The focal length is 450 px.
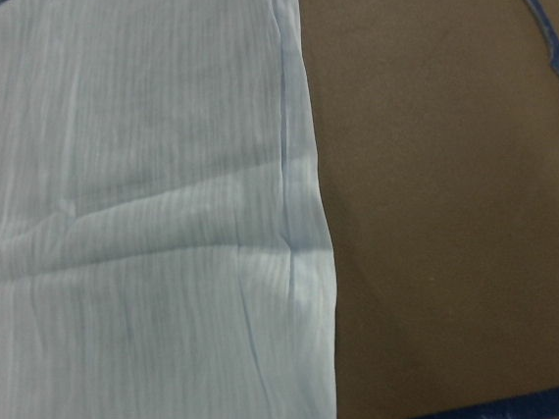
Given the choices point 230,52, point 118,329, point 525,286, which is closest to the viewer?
point 525,286

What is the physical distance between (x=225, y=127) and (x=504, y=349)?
163mm

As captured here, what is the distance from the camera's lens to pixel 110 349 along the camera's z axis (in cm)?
20.5

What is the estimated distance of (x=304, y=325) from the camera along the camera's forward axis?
189mm

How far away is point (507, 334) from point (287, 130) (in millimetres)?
134

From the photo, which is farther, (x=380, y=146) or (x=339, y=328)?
(x=380, y=146)

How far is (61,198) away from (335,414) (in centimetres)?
17.2

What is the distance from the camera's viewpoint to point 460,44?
0.226 meters

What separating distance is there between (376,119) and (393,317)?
0.095m

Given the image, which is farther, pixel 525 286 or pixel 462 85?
pixel 462 85

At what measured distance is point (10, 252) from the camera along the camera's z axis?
0.232 m

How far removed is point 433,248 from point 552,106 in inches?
3.47

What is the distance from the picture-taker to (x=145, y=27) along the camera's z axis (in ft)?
0.882

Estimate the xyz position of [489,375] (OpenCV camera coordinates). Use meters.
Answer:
(0.082, 0.065, 0.174)

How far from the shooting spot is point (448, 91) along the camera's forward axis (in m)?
0.219

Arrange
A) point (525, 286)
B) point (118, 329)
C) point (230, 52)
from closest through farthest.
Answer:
1. point (525, 286)
2. point (118, 329)
3. point (230, 52)

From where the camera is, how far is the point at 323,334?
0.185 meters

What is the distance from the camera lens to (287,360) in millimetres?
186

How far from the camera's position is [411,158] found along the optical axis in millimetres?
211

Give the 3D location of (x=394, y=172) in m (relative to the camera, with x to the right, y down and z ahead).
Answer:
(0.054, -0.017, 0.210)

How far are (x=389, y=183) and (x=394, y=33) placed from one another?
85 mm

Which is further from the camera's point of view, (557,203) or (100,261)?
(100,261)

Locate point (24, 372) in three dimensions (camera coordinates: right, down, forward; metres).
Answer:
(-0.116, 0.074, 0.209)
